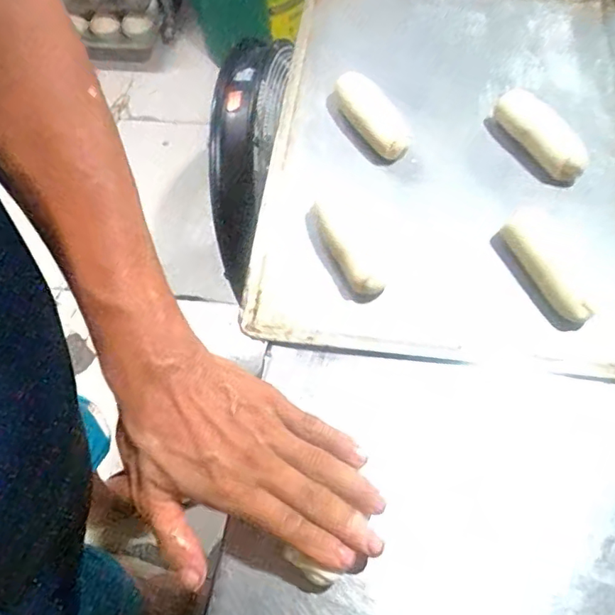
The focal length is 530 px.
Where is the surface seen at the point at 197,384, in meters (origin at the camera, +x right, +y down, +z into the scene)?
(-0.067, 0.047, 0.323)

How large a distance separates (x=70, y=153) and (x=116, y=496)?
37.49 inches

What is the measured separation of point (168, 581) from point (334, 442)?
0.88 meters

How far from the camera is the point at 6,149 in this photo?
0.900 feet

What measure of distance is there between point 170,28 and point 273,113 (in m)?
1.00

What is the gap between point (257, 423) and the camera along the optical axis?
1.050ft

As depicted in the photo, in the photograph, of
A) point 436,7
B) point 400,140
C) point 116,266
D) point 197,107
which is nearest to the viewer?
point 116,266

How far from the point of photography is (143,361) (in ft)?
1.02

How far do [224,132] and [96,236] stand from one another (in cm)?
59.7

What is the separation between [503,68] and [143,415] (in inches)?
22.13

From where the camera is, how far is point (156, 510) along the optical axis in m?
0.31

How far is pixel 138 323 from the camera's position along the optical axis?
306 mm

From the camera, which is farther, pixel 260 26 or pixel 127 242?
pixel 260 26

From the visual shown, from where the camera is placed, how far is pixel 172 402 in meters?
0.31

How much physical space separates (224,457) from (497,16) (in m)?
0.55

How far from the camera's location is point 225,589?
13.07 inches

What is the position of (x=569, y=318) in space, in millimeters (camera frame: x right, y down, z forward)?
(197, 8, 396)

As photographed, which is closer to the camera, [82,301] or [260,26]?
[82,301]

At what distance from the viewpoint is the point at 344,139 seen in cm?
50.4

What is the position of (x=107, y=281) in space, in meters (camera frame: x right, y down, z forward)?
(-0.114, -0.015, 0.300)

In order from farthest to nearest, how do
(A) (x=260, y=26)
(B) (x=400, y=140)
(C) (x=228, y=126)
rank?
(A) (x=260, y=26) > (C) (x=228, y=126) > (B) (x=400, y=140)

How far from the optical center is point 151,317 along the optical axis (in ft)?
1.03

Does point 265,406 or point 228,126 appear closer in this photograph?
point 265,406
